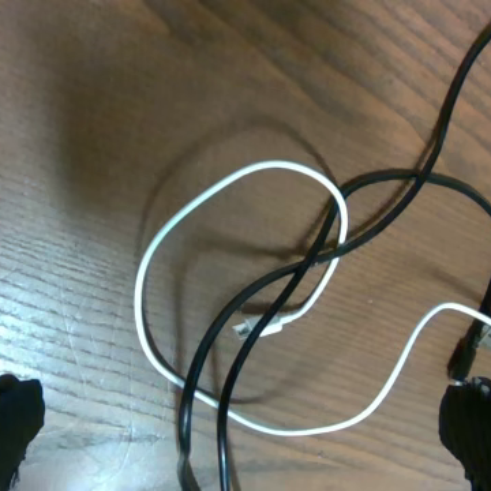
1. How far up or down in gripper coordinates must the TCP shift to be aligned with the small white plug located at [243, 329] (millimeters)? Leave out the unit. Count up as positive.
-65
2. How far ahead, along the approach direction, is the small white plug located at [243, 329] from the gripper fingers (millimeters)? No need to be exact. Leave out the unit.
114
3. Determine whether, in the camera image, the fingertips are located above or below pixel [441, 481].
above
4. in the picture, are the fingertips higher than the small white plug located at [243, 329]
no
